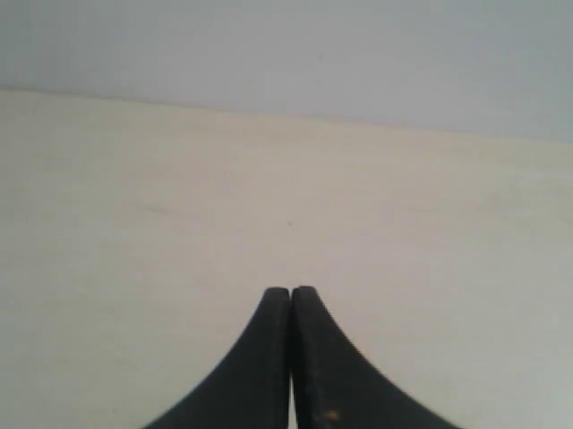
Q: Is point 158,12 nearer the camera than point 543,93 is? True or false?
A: True.
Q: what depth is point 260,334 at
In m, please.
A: 0.090 meters.
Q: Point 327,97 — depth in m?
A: 0.447 meters.
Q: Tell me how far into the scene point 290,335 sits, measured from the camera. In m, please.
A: 0.098 meters.
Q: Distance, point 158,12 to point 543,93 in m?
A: 0.367 meters.
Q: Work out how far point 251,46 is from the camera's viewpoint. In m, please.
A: 0.400 meters.
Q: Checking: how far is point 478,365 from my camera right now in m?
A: 0.329 meters.
